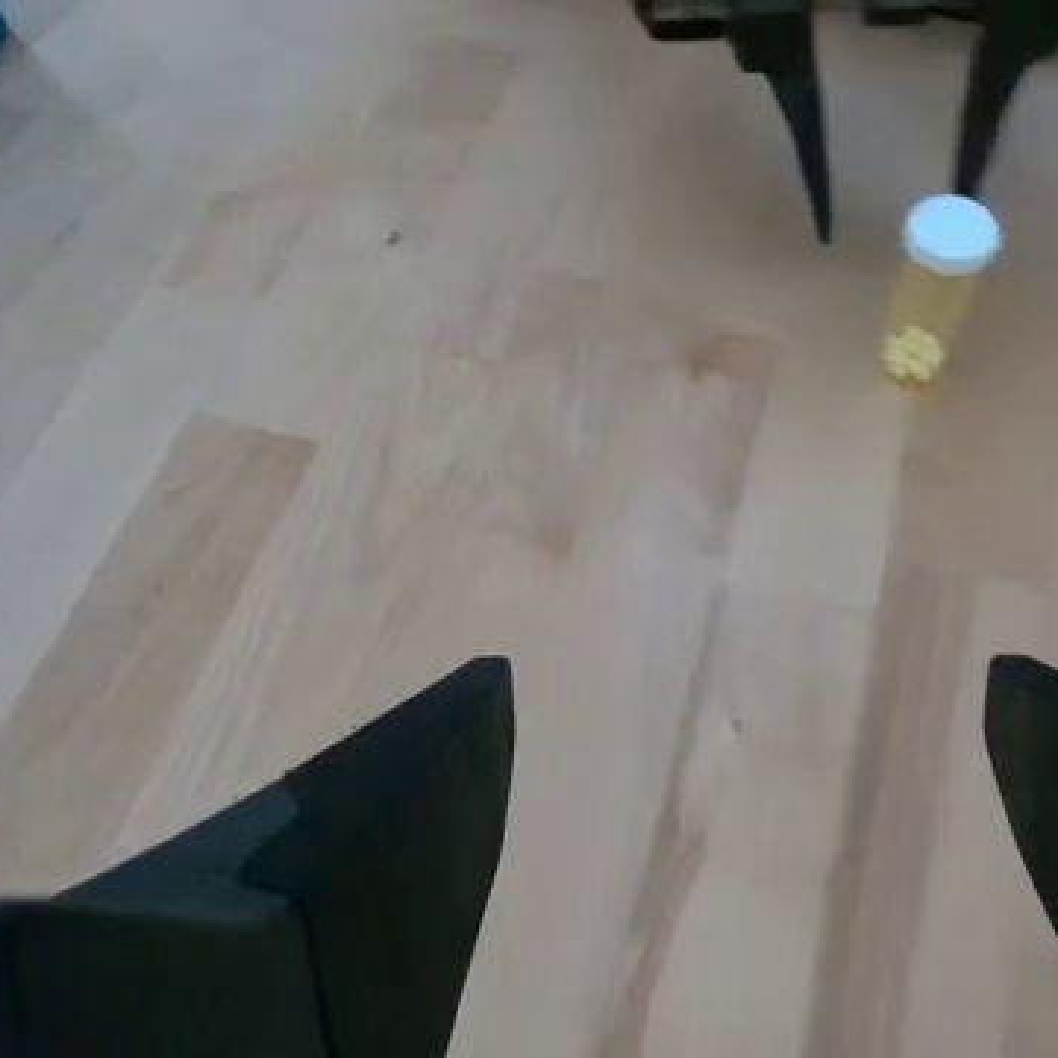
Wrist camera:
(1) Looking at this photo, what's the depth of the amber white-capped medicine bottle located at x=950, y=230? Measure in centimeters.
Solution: 27 cm or so.
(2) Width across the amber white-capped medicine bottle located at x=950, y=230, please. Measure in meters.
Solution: 0.02 m
